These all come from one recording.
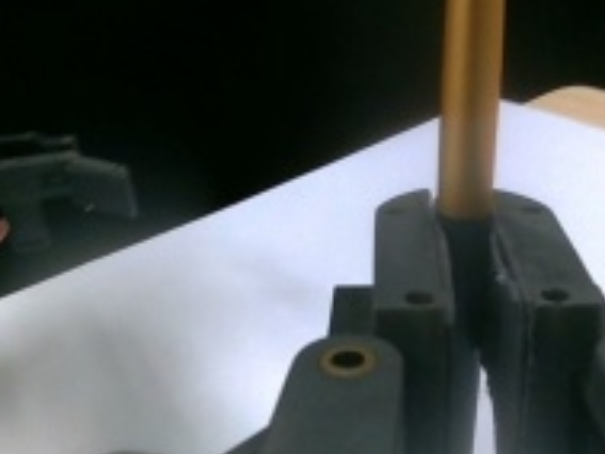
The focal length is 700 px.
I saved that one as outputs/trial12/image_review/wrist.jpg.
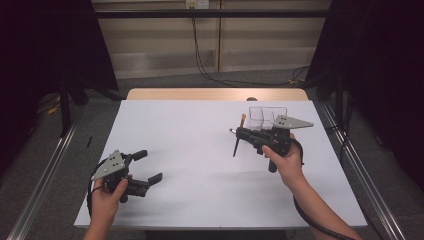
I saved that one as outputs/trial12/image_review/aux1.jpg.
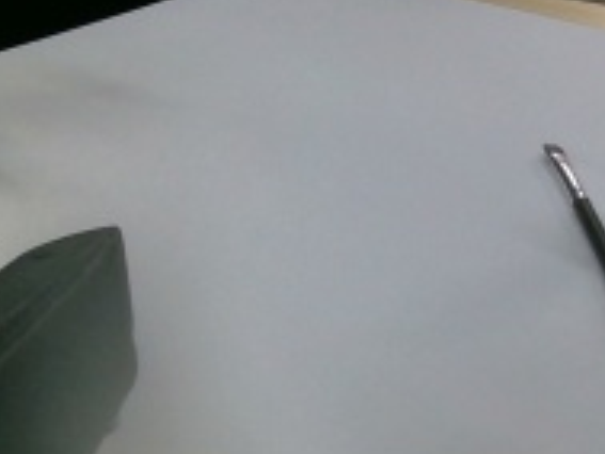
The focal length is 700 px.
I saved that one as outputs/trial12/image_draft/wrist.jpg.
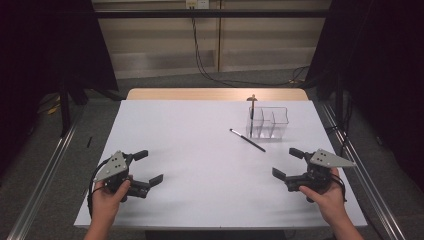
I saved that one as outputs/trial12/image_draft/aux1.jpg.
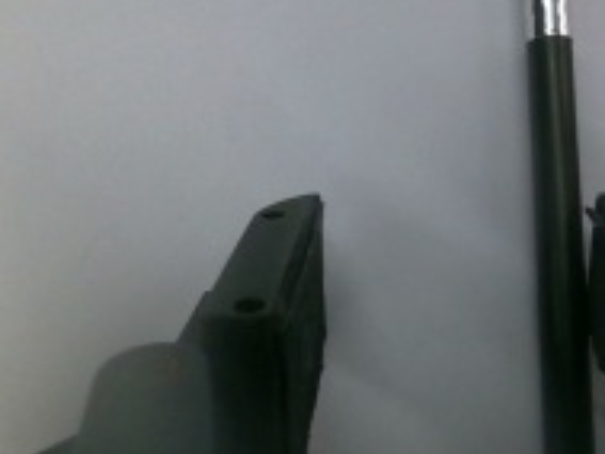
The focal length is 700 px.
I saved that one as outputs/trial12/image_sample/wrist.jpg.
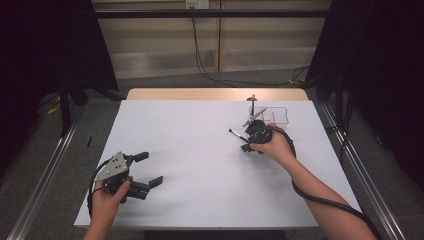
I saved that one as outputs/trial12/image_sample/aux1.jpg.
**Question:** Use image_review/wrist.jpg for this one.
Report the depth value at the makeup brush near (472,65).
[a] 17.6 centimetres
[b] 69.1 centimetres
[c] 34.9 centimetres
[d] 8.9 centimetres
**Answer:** [d] 8.9 centimetres

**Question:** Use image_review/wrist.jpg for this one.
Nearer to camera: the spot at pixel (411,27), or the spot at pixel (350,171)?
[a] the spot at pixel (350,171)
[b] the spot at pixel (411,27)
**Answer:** [a] the spot at pixel (350,171)

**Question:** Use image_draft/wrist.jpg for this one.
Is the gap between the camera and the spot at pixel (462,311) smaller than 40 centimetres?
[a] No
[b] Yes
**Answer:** [b] Yes

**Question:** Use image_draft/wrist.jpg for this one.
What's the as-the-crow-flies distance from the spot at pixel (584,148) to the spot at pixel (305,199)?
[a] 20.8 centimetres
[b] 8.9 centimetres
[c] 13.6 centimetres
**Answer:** [c] 13.6 centimetres

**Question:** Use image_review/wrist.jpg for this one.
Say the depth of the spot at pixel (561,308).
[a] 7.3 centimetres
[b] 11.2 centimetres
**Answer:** [a] 7.3 centimetres

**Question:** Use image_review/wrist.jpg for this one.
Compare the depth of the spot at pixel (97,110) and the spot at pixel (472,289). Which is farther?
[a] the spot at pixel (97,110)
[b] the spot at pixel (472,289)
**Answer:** [a] the spot at pixel (97,110)

